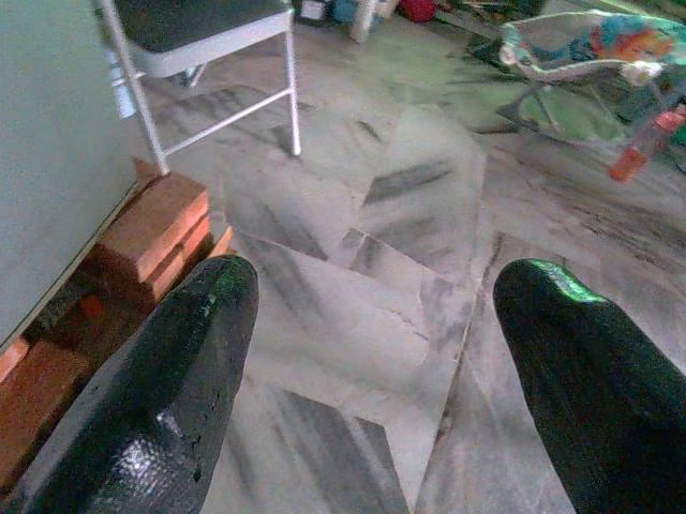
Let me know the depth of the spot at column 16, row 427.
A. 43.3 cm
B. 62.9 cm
B. 62.9 cm
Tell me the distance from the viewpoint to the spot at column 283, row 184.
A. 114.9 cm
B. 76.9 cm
A. 114.9 cm
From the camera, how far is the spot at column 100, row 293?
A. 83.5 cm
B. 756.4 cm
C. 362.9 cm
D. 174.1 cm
A. 83.5 cm
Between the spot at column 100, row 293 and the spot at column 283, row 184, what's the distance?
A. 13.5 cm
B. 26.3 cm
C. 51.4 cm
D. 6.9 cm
C. 51.4 cm
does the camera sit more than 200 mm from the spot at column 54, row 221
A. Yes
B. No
A. Yes
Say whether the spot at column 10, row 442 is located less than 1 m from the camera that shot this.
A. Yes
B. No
A. Yes
